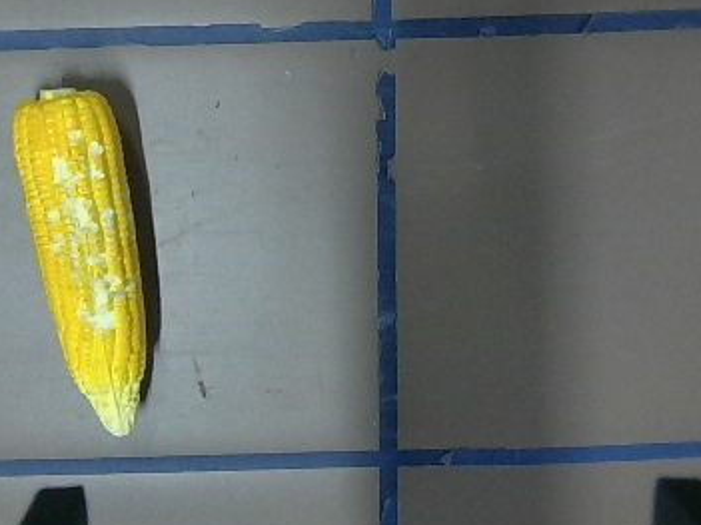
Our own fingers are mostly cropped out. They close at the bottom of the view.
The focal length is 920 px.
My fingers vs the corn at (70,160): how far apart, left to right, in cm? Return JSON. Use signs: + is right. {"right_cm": -11.9}
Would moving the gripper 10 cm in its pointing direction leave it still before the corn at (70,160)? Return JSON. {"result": true}
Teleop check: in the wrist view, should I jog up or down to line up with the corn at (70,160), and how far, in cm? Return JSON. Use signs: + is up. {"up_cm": 3.3}
